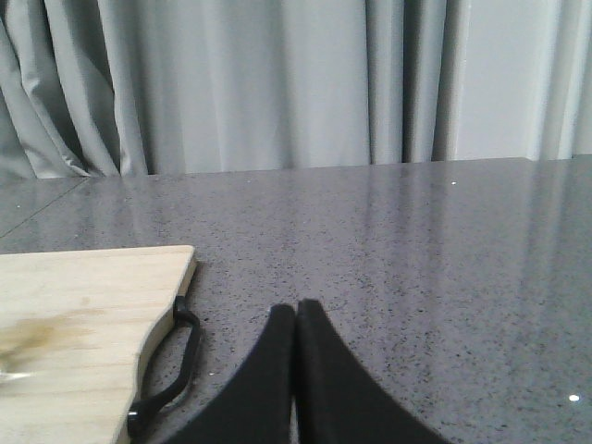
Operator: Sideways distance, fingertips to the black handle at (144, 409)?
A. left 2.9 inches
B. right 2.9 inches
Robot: A
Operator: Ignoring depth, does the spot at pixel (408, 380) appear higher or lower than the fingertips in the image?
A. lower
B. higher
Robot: A
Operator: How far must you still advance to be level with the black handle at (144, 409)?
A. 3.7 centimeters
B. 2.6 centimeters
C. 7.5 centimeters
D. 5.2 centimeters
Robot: C
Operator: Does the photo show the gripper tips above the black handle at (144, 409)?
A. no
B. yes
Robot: B
